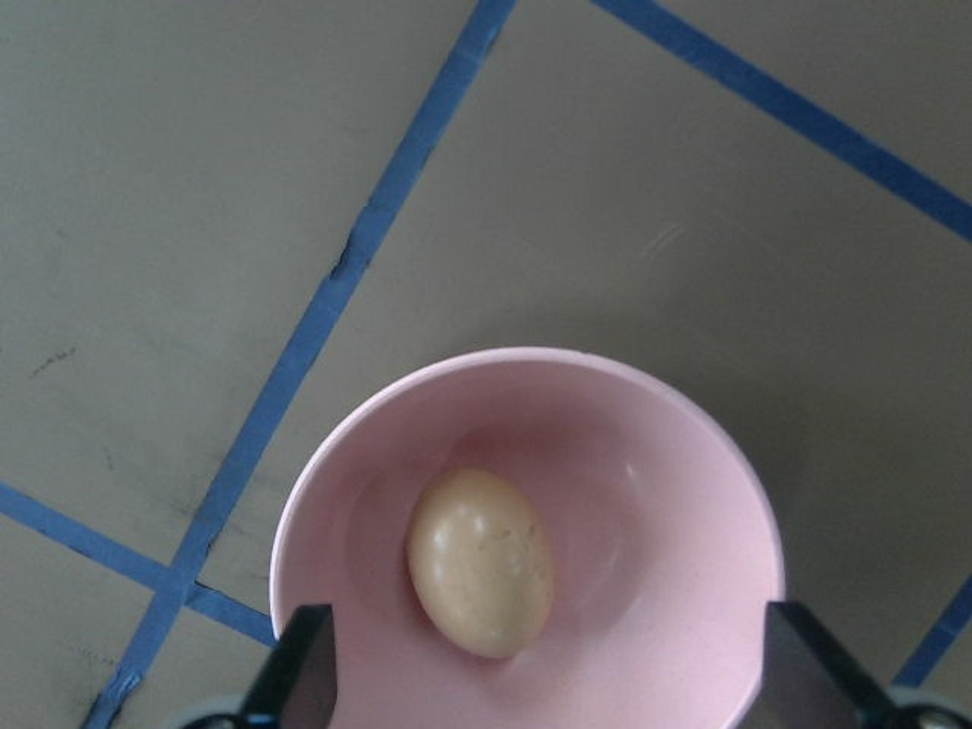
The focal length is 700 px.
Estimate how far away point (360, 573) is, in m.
0.215
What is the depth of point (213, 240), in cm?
22.4
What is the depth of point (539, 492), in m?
0.227
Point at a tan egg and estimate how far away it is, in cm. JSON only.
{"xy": [480, 561], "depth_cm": 21.4}
